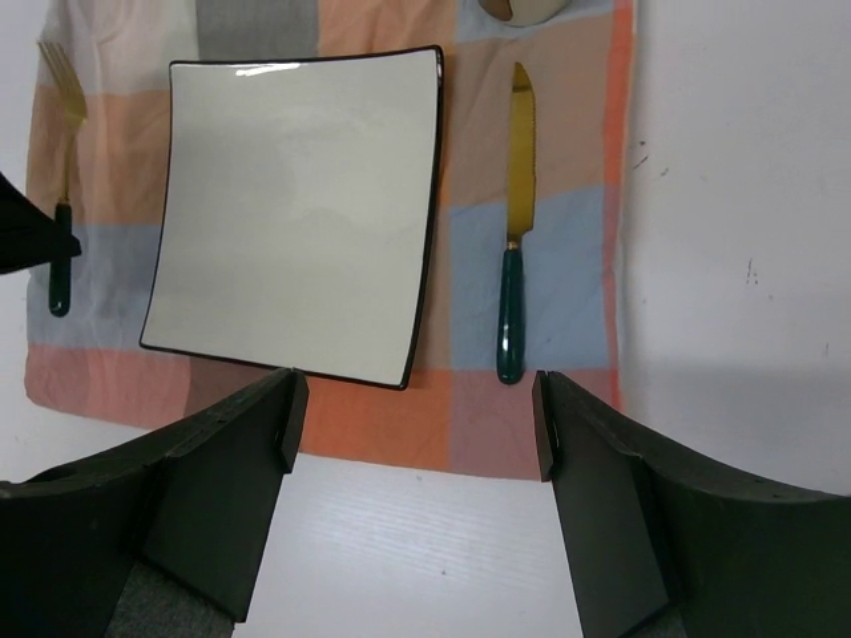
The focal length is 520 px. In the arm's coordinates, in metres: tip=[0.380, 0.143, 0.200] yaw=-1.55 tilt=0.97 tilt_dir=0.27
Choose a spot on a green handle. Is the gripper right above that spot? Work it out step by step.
Green handle: at (513, 266)
Spot straight below the gripper: (526, 362)
Offset right in the picture: about -0.006 m
Offset up in the picture: about 0.057 m
Picture right, in the arm's axes = (cos(yaw), sin(yaw)) = (cos(-1.55), sin(-1.55)) = (0.021, -1.000)
Picture up, in the arm's axes = (-sin(yaw), cos(yaw)) = (1.000, 0.021)
Move = offset right * picture right + offset up * picture up = -0.006 * (0.021, -1.000) + 0.057 * (1.000, 0.021) = (0.057, 0.007) m
New position = tip + move = (0.380, 0.143) + (0.057, 0.007) = (0.437, 0.150) m
Length of the move = sqrt(0.057^2 + 0.007^2) = 0.057 m
Lined up (within 0.02 m)? 0.057 >= 0.02, so no
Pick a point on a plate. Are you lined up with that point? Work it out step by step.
Plate: at (293, 200)
Spot straight below the gripper: (526, 362)
Offset right in the picture: about -0.159 m
Offset up in the picture: about 0.109 m
Picture right, in the arm's axes = (cos(yaw), sin(yaw)) = (cos(-1.55), sin(-1.55)) = (0.021, -1.000)
Picture up, in the arm's axes = (-sin(yaw), cos(yaw)) = (1.000, 0.021)
Move = offset right * picture right + offset up * picture up = -0.159 * (0.021, -1.000) + 0.109 * (1.000, 0.021) = (0.106, 0.161) m
New position = tip + move = (0.380, 0.143) + (0.106, 0.161) = (0.486, 0.304) m
Length of the move = sqrt(0.106^2 + 0.161^2) = 0.193 m
Lined up (within 0.02 m)? 0.193 >= 0.02, so no
